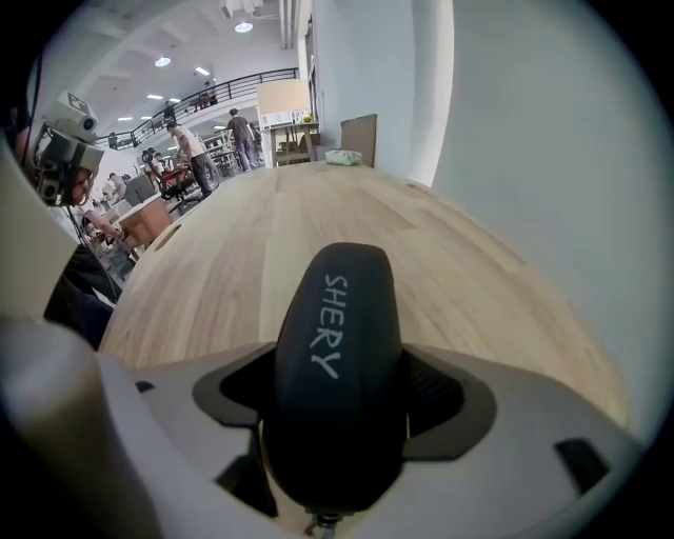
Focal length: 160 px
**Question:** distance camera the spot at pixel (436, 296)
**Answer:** 14.0 centimetres.

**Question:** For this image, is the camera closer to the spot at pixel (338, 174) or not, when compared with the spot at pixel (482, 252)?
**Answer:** No.

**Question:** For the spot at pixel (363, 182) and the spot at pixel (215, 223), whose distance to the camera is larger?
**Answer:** The spot at pixel (363, 182).

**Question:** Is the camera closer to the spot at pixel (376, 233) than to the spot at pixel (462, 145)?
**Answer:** Yes.

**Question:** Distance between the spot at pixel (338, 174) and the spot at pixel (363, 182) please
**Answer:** 14.1 centimetres.

